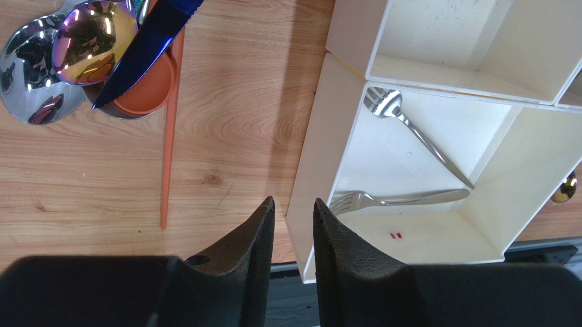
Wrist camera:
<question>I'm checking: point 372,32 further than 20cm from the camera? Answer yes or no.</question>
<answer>No</answer>
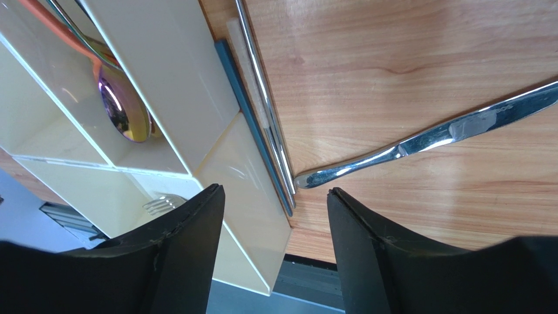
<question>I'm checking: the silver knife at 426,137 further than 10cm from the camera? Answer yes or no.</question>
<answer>Yes</answer>
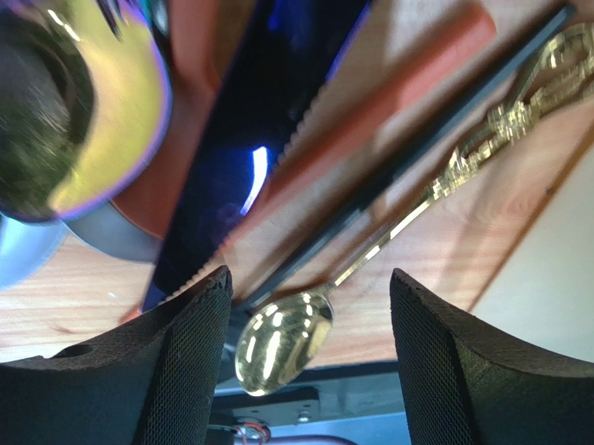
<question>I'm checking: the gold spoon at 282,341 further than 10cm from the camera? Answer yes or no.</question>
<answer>Yes</answer>
